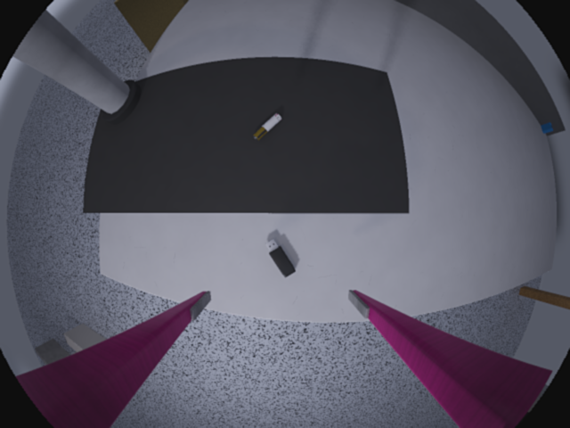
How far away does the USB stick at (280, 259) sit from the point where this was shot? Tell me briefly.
The distance between the lens and the USB stick at (280, 259) is 23.3 cm.
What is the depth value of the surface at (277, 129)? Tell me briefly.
In this image, the depth of the surface at (277, 129) is roughly 24.6 cm.
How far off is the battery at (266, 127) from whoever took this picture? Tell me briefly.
The distance from the camera to the battery at (266, 127) is 23.5 cm.
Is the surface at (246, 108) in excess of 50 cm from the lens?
no
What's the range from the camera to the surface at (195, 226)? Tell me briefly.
In this image, the depth of the surface at (195, 226) is roughly 24.0 cm.
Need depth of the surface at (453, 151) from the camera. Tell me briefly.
The range from the camera to the surface at (453, 151) is 25.8 cm.
